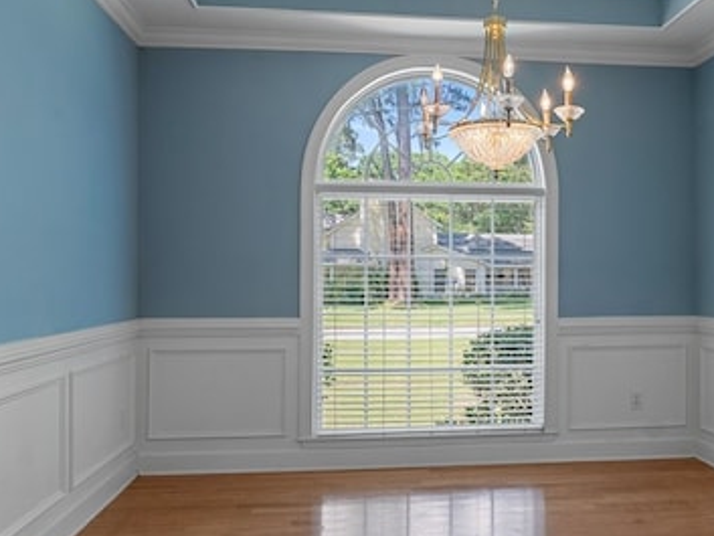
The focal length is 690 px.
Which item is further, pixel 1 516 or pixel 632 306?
pixel 632 306

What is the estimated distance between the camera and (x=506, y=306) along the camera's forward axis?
4535 mm

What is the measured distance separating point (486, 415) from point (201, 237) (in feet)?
7.13

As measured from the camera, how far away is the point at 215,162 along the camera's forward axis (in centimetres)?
449

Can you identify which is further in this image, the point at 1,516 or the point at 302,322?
the point at 302,322

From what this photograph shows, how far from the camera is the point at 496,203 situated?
4.53 m

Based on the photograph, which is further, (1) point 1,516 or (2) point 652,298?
(2) point 652,298

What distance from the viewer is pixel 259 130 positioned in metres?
4.49

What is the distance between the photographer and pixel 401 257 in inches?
178

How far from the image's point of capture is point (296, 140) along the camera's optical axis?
448cm

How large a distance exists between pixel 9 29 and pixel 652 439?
4.21m

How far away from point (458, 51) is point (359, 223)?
4.20 ft

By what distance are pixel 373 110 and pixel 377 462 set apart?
2286mm

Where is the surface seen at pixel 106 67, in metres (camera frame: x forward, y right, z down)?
(3.92, -1.32, -1.07)

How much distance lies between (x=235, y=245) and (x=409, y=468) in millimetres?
1792

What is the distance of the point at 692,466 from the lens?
420cm

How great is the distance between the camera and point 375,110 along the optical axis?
180 inches

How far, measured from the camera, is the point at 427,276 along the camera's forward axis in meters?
4.51

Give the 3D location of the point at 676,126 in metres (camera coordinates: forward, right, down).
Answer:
(4.50, 2.19, -0.97)

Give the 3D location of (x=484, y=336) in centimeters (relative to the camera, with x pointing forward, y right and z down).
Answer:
(453, 86, 46)

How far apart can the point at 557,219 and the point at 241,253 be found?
2059 millimetres
